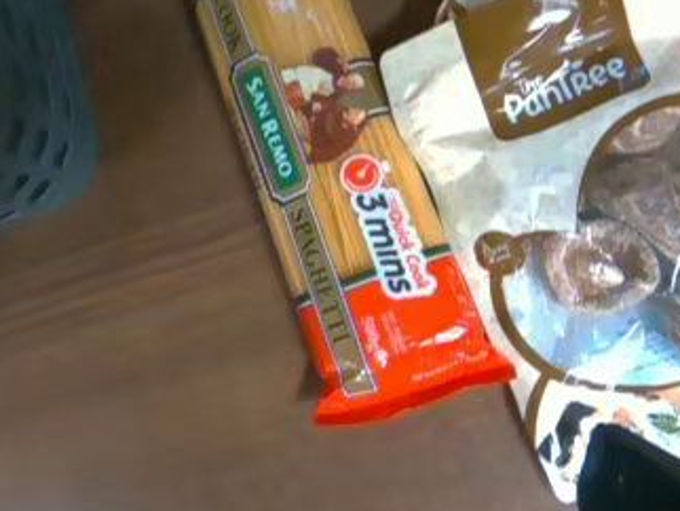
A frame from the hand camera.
pasta pixel: (336,186)
